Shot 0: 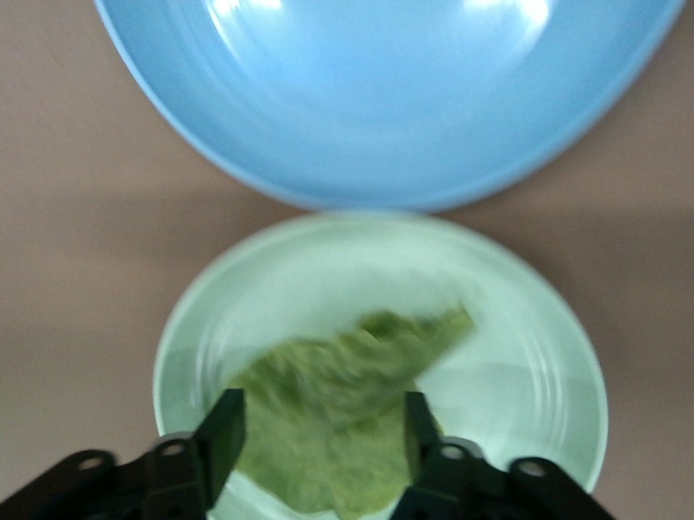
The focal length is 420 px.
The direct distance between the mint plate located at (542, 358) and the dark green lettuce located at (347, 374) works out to nine centimetres.
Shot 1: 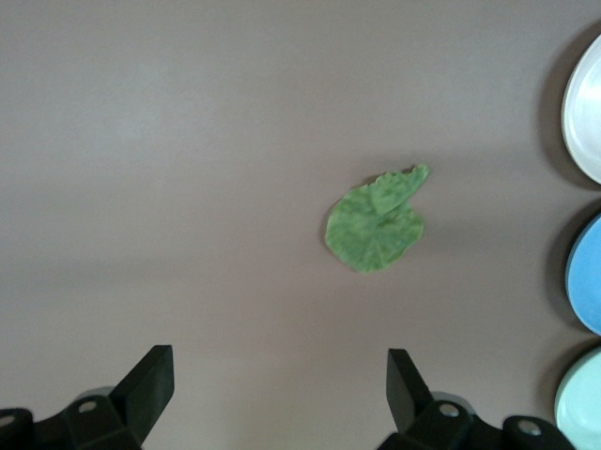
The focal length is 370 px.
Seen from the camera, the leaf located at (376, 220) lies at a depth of forty-three centimetres.
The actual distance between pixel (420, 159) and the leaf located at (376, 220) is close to nine centimetres.
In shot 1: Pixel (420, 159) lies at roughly forty-two centimetres from the camera.
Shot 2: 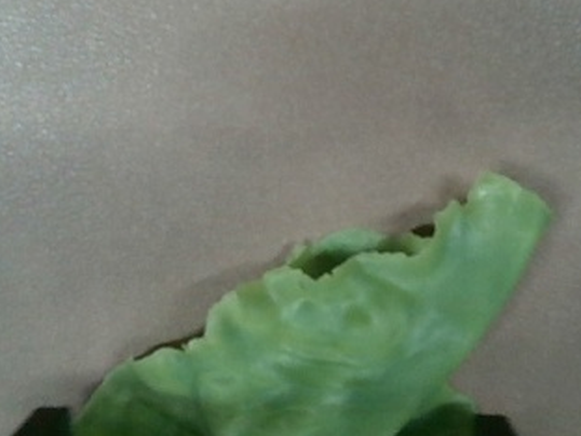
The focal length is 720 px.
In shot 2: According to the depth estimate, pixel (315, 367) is thirteen centimetres from the camera.
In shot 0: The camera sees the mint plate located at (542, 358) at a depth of eighteen centimetres.
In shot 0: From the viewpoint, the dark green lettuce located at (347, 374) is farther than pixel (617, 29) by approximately five centimetres.
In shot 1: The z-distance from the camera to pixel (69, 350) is forty-seven centimetres.
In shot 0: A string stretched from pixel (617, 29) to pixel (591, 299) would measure ten centimetres.
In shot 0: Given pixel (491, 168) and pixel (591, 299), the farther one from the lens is pixel (591, 299).
